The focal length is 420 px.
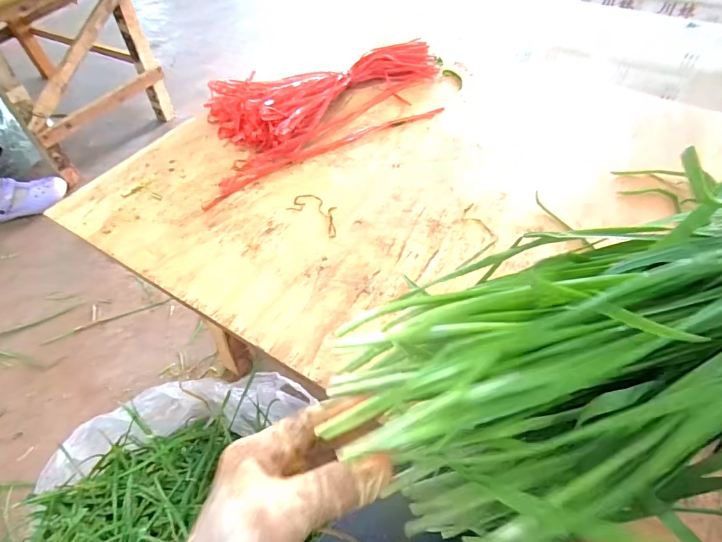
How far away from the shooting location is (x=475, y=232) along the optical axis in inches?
17.47

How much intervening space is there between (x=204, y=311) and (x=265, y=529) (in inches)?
10.00

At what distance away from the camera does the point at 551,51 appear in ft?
3.443

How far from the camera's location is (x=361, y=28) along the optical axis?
6.005 feet

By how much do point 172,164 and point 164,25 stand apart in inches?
78.55

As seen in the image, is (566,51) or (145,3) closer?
(566,51)

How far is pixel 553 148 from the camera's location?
0.537 metres

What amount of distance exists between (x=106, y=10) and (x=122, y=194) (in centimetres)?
100.2

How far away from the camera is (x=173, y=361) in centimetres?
89.3

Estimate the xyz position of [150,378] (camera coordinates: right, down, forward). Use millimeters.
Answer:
(-448, 229, 894)

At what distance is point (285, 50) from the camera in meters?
1.838

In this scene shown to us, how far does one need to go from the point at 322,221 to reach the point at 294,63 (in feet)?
5.091

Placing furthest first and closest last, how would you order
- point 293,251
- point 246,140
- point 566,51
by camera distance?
1. point 566,51
2. point 246,140
3. point 293,251

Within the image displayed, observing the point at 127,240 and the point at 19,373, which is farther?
the point at 19,373

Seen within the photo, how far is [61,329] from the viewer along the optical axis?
0.954 meters

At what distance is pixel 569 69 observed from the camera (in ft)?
3.462

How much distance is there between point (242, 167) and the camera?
0.507 metres

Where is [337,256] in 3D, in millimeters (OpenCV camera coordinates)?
(-24, -15, 428)

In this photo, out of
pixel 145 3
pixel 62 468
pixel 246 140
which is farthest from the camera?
pixel 145 3

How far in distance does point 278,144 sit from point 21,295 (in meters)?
0.895

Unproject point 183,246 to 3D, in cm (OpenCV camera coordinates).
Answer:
(-18.5, -2.5, 43.7)

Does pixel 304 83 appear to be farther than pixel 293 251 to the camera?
Yes

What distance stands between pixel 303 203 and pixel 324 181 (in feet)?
0.138
